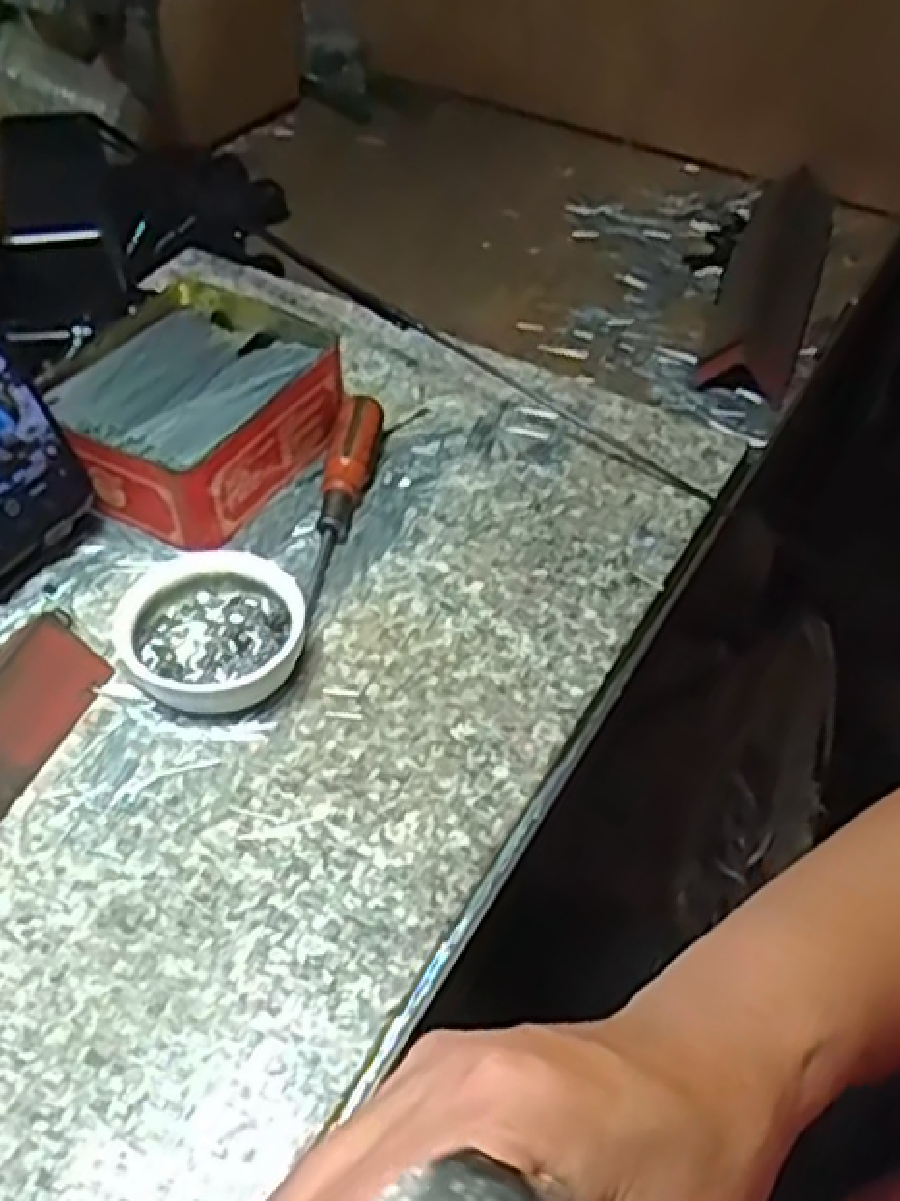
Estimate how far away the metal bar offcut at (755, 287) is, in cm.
68.2
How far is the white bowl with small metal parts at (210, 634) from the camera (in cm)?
45.2
